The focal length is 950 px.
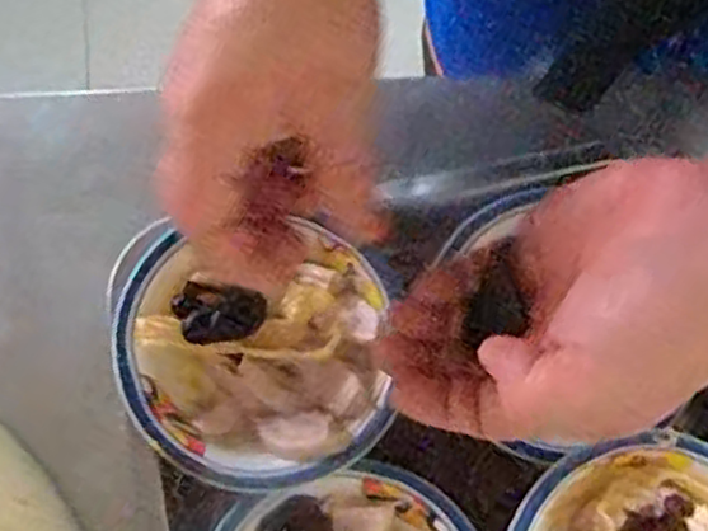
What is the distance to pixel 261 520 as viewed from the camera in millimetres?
411

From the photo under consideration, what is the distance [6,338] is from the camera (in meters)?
0.472

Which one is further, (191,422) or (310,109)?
(191,422)

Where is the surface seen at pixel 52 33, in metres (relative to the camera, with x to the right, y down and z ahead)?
(-0.471, -0.363, 1.490)

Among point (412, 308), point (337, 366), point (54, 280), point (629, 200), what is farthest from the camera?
point (54, 280)

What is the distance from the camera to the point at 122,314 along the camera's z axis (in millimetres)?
417

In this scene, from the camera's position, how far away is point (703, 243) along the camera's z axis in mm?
303

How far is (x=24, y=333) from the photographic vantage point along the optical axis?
18.67 inches

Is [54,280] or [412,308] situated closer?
[412,308]

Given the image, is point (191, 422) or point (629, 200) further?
point (191, 422)

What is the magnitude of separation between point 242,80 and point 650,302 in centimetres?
15.7

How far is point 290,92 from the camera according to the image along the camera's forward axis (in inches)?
13.08

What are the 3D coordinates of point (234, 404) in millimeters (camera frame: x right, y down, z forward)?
(-54, 63, 428)

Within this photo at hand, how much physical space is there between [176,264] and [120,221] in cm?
8.8

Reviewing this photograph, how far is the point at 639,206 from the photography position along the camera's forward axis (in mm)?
322

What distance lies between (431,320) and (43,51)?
1.267m

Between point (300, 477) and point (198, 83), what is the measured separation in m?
0.175

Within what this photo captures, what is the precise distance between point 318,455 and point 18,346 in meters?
0.169

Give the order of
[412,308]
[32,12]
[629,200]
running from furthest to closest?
[32,12]
[412,308]
[629,200]

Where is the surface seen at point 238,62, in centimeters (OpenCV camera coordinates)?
(-4.0, -7.0, 32.7)

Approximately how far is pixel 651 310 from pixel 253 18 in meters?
0.166

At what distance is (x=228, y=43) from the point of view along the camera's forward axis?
0.326 m

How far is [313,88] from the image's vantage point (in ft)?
1.093
